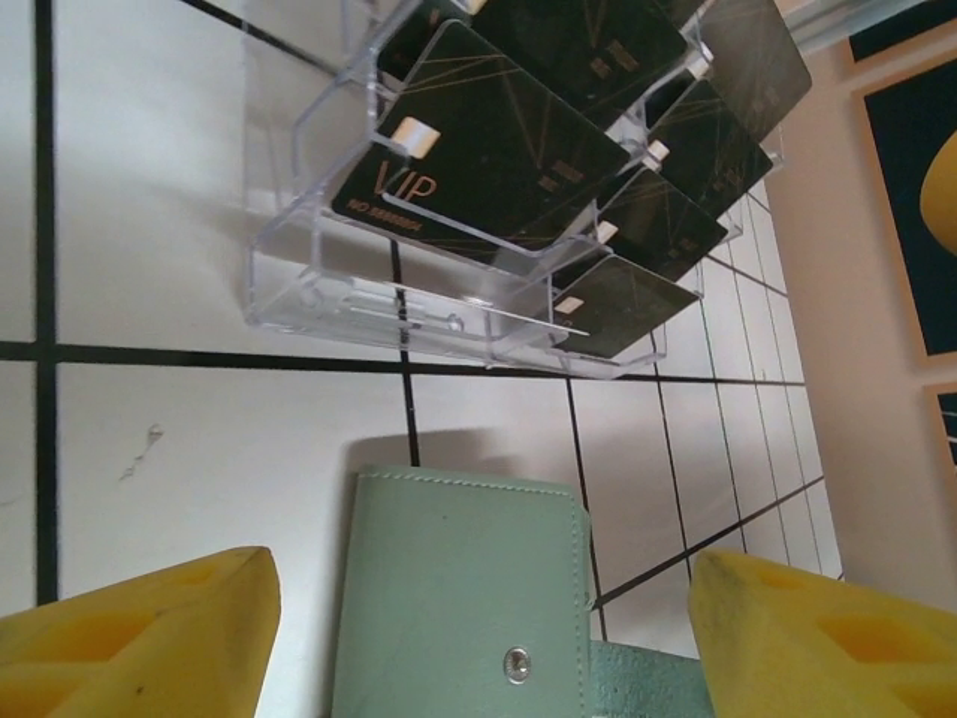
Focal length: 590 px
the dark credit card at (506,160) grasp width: 2.1 in
